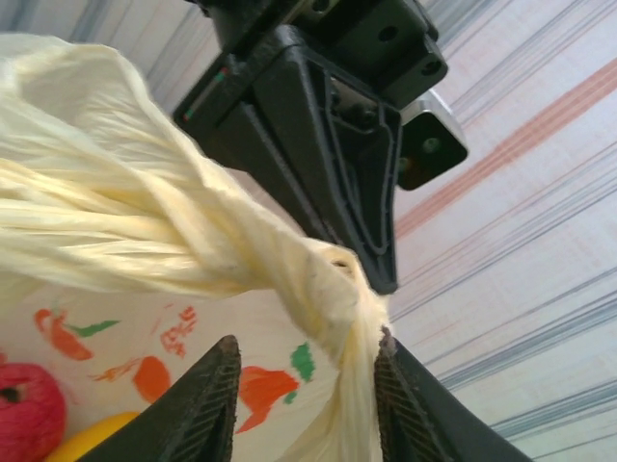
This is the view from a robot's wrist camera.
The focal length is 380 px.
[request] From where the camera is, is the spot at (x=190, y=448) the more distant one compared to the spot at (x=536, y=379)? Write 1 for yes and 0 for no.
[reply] 0
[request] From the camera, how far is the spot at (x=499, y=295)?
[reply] I'd estimate 0.572 m.
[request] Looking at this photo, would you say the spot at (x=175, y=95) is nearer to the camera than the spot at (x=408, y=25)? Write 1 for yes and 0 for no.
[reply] 0
